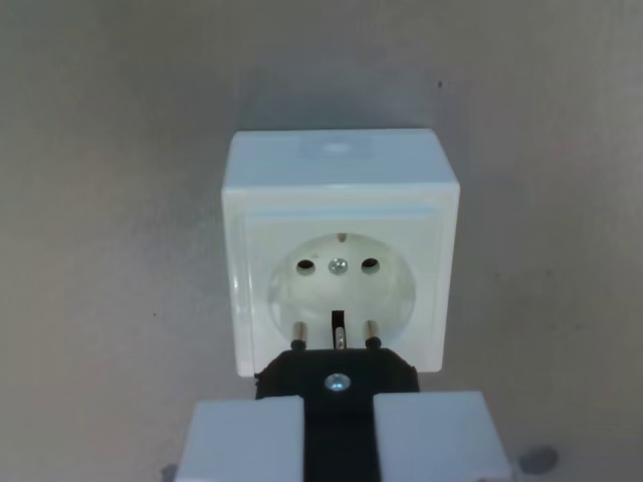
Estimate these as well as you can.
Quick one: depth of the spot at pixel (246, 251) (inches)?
6.1 in
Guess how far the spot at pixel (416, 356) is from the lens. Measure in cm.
17.6 cm
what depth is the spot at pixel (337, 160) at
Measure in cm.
17.0 cm
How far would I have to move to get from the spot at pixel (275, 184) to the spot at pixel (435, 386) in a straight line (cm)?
12.8 cm
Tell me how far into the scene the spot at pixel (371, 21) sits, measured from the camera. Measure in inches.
7.1 in
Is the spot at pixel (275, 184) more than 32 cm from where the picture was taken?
No
